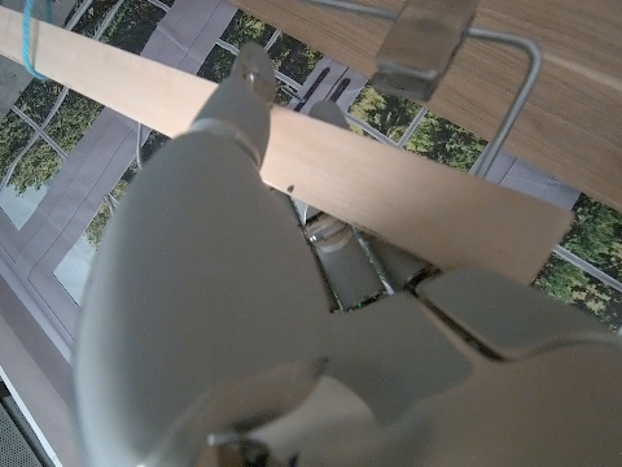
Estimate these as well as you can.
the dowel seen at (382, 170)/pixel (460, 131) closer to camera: The dowel seen at (382, 170)
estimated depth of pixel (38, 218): 591mm
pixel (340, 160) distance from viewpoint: 130mm
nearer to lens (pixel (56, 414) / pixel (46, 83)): Pixel (56, 414)
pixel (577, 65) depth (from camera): 361mm
